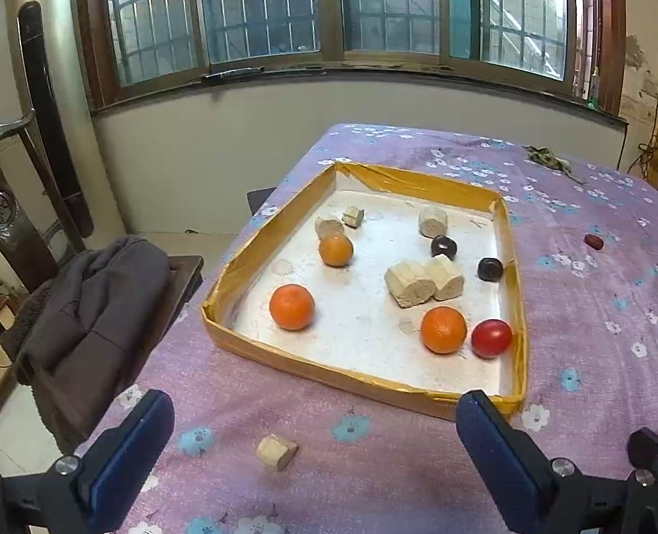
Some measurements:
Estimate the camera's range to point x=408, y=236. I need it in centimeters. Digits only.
37.7

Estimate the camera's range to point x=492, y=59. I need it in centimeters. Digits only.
120.4

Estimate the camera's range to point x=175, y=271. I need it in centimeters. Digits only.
78.7

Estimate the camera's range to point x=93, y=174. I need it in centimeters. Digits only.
144.9

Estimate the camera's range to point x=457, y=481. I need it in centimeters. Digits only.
16.5

